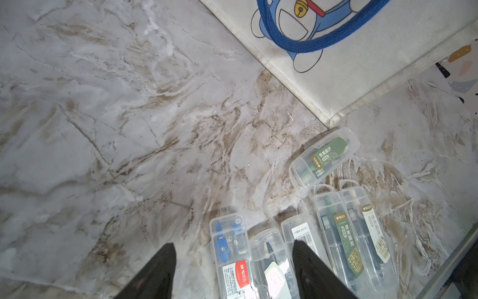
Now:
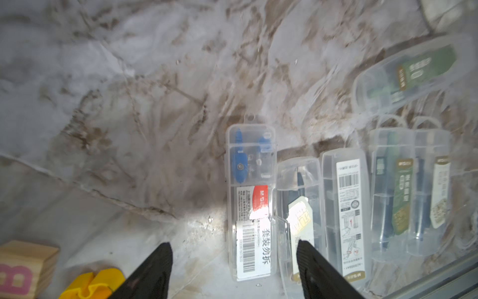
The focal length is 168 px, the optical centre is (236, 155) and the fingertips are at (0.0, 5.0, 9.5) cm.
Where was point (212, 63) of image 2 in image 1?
[194, 179]
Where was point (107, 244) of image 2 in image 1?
out of view
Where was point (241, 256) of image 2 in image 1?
out of view
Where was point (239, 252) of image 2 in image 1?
out of view
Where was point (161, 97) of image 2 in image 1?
[161, 210]
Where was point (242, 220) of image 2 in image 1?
[231, 294]
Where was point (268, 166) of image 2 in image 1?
[243, 243]
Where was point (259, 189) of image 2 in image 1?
[239, 264]
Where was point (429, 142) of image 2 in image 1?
[354, 197]
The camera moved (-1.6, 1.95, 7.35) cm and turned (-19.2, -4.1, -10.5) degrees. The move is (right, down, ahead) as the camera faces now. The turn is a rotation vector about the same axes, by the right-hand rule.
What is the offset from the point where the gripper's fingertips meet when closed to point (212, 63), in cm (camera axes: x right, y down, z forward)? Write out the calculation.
Match in image 1: (194, 179)
Lens distortion: small, but non-square pixels can throw off triangulation
Depth by eye ≈ 14.0 cm
Right of the camera ≈ -2.0 cm
Down from the camera ≈ -7.2 cm
From the fingertips = (right, down, depth) - fingertips = (-2.0, -7.2, 14.0) - (0.0, 5.0, 9.5) = (-2.0, -12.2, 4.5) cm
Would the fingertips close on that exact spot? no
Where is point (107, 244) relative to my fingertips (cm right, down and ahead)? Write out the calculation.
Match in image 1: out of view, so can't triangulate
Depth by eye ≈ 13.6 cm
Right of the camera ≈ -10.4 cm
Down from the camera ≈ 6.7 cm
From the fingertips = (right, down, depth) - fingertips = (-10.4, 6.7, 13.6) - (0.0, 5.0, 9.5) = (-10.4, 1.7, 4.1) cm
Would the fingertips close on that exact spot? no
